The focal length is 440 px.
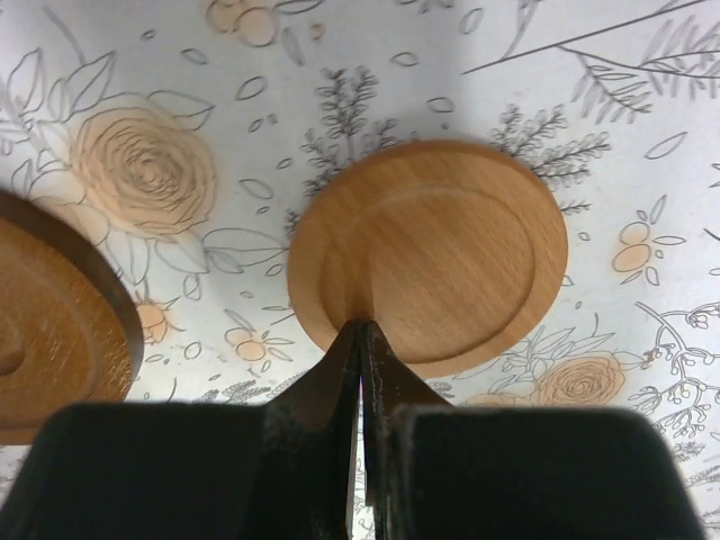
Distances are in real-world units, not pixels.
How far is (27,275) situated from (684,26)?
0.632ft

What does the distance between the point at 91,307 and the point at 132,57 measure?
75mm

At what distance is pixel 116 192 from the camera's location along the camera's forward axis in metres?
0.126

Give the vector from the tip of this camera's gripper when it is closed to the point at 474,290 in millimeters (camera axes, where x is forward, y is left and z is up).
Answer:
(-5, -37, 13)

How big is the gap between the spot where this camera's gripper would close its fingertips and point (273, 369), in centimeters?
4.4

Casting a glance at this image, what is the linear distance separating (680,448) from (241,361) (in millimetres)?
218

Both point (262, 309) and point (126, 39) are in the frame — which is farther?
point (262, 309)

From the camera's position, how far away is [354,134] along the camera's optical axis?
12.1cm

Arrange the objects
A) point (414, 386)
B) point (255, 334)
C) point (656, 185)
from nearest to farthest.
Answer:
point (414, 386)
point (656, 185)
point (255, 334)

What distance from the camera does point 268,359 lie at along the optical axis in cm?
16.7

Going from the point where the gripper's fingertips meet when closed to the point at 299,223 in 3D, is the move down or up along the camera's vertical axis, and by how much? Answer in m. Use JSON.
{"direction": "up", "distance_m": 0.034}

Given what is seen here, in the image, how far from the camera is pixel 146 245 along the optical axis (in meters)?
0.137

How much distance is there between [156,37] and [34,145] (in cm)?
4.7

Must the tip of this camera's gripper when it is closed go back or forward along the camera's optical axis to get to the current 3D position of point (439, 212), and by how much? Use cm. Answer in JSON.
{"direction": "back", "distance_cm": 2.2}

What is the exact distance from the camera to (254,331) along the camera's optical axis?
0.159 m

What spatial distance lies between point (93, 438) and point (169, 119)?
104 mm

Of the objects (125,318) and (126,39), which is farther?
(125,318)

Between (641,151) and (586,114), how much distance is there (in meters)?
0.023

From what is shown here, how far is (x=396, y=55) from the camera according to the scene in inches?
4.35

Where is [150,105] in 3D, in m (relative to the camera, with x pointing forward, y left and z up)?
(0.114, 0.056, 0.044)

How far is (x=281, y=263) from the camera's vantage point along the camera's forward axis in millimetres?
143

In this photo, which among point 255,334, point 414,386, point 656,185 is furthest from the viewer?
point 255,334

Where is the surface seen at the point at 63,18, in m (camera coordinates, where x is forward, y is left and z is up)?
(0.102, 0.070, 0.060)

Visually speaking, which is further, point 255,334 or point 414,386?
point 255,334

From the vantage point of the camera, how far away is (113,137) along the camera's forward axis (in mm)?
118

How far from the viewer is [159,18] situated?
103 millimetres

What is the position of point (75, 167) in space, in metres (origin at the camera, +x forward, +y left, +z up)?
(0.121, 0.080, 0.030)
